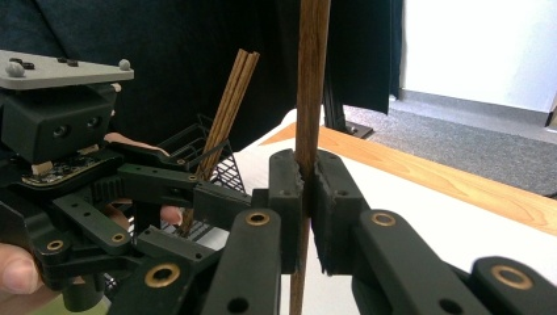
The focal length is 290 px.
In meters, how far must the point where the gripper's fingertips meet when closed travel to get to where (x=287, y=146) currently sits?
0.43

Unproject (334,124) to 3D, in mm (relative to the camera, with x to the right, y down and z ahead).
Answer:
(328, -192, 1640)

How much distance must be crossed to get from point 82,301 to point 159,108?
1.02m

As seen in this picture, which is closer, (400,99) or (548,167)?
(548,167)

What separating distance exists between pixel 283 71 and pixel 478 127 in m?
1.07

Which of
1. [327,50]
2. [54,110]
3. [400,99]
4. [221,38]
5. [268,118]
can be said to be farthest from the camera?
[400,99]

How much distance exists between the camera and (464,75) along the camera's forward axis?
5.042 ft

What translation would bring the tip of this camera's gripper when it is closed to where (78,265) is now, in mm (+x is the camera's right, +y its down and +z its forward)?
(-90, 36, 2)

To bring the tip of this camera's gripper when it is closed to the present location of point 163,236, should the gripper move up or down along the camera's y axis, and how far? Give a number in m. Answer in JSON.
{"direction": "down", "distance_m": 0.026}

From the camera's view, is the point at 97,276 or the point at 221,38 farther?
the point at 221,38

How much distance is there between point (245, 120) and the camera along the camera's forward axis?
1437 mm

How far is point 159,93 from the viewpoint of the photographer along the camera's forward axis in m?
1.09

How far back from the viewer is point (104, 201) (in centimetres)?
16.6

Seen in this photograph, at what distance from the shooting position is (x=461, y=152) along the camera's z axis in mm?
1362

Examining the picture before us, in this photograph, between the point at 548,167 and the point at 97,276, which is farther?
the point at 548,167

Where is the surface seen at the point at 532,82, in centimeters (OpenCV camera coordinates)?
(119.6, -35.3, 132.5)

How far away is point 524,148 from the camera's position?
1291mm

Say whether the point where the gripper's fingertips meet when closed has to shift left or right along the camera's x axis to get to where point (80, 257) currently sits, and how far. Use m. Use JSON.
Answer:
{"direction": "left", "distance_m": 0.090}

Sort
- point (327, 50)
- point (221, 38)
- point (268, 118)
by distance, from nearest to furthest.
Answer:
point (221, 38) < point (327, 50) < point (268, 118)

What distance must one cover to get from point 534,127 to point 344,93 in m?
0.93

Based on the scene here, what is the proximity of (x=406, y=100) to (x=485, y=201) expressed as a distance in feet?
5.47

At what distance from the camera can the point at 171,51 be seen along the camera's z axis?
1064mm

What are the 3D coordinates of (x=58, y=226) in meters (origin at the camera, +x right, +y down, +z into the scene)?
(-0.103, 0.033, 0.133)

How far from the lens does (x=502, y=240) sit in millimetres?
301

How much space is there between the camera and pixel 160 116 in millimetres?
1124

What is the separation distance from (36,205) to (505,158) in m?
1.61

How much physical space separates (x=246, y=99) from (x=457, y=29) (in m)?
1.15
